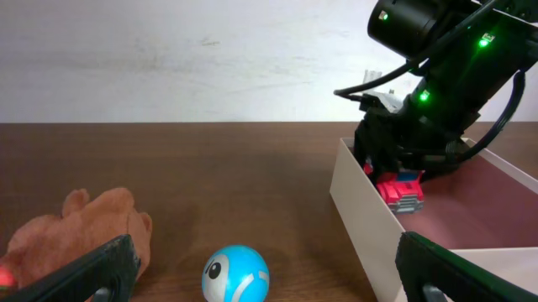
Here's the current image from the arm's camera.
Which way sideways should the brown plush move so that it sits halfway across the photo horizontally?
Right.
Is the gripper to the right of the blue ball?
Yep.
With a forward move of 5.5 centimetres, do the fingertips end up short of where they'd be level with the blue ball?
Yep.
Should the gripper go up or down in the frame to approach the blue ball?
Down.
